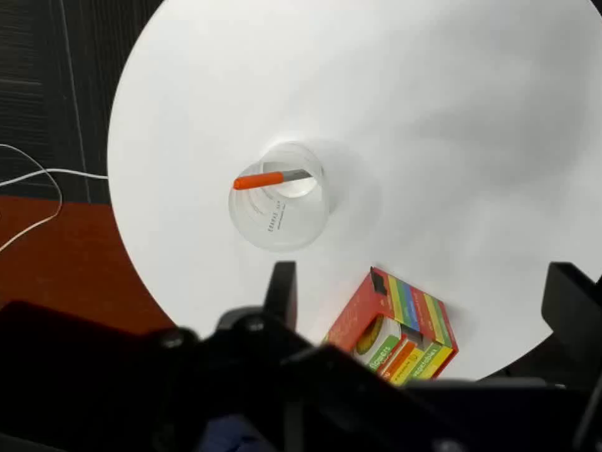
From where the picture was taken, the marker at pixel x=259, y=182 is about 422 mm away.
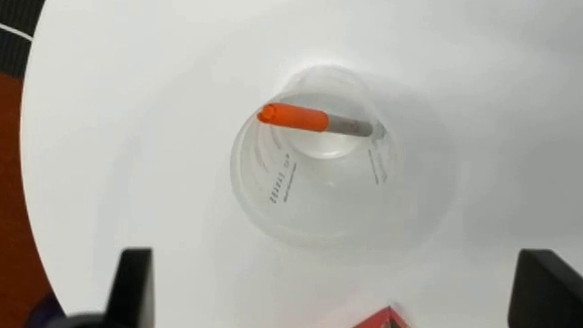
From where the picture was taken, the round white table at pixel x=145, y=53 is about 468 mm away.
